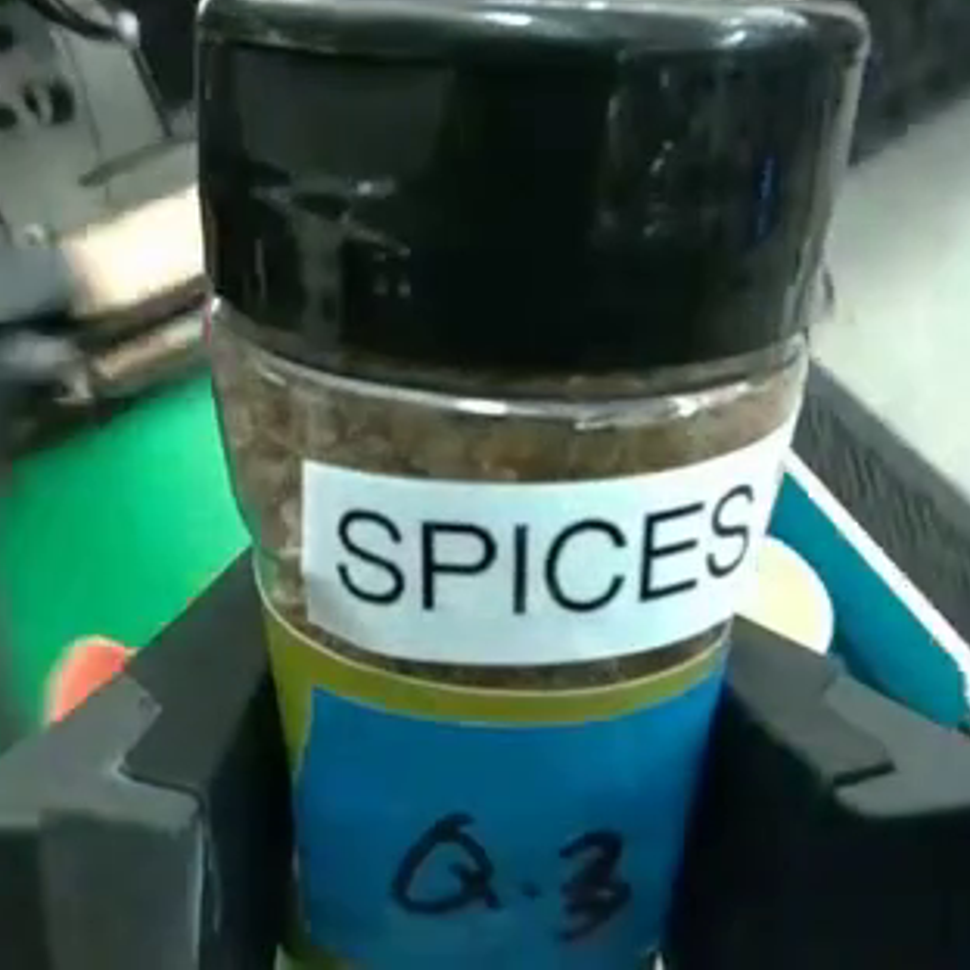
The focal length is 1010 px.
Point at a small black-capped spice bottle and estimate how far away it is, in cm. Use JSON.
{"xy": [517, 163], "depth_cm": 5.8}
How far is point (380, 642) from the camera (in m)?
0.070
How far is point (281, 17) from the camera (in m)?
0.061
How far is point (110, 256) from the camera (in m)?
0.711
